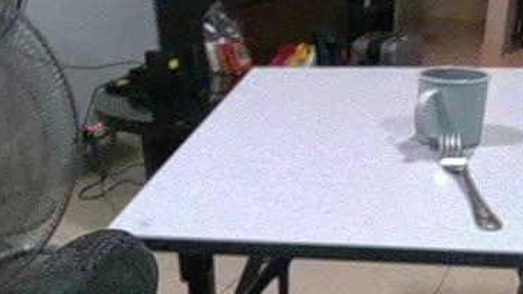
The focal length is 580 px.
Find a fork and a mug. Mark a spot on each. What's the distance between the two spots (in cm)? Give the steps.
Fork: pixel (455, 163), depth ≈ 57.8 cm
Mug: pixel (450, 92), depth ≈ 59.7 cm
Gap across the image ≈ 7.6 cm
Depth gap = 59.7 − 57.8 = 1.9 cm
Distance = √(gap across the image² + depth gap²) = √(7.6² + 1.9²) = 7.8 cm
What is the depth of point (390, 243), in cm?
45.7
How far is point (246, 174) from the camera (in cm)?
59.6
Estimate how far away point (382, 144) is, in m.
0.649
